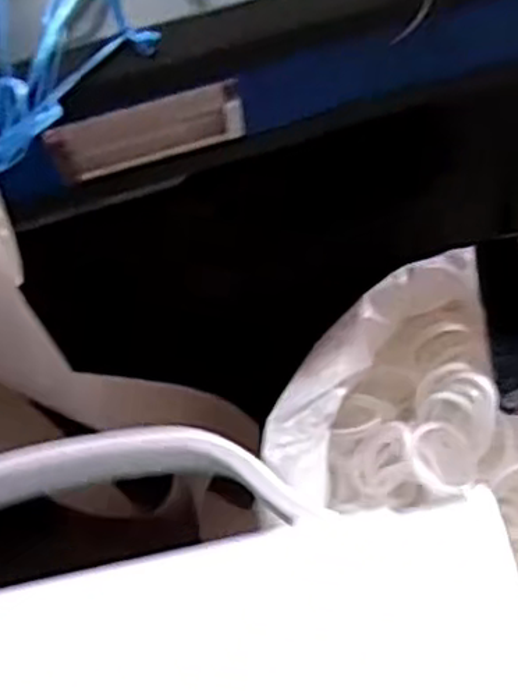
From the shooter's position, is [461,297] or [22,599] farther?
[461,297]

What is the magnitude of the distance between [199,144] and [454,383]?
302 millimetres

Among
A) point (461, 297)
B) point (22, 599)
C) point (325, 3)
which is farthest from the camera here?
point (461, 297)

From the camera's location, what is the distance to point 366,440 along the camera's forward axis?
0.696 metres

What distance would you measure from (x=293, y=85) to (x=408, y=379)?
320 mm

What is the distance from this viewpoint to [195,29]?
1.549 ft

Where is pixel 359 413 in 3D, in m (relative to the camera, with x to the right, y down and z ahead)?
(0.083, 0.056, 0.713)

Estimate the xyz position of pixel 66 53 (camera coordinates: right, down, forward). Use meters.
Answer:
(-0.097, -0.146, 0.472)

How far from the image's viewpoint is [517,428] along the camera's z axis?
68.9cm

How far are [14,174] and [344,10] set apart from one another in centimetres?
19.4

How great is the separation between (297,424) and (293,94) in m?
0.249

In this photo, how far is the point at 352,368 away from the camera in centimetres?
68.7

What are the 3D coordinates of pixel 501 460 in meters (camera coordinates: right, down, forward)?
(0.192, 0.091, 0.678)

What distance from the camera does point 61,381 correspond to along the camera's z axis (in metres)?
0.530

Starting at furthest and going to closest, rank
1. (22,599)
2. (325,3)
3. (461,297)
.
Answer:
(461,297), (325,3), (22,599)

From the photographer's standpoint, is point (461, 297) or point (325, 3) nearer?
point (325, 3)

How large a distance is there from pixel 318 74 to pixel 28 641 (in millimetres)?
350

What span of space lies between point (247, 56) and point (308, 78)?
4.0cm

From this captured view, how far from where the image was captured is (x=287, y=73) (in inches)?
19.74

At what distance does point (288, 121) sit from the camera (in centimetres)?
53.4

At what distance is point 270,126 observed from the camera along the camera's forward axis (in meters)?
0.530

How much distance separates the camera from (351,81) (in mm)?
515
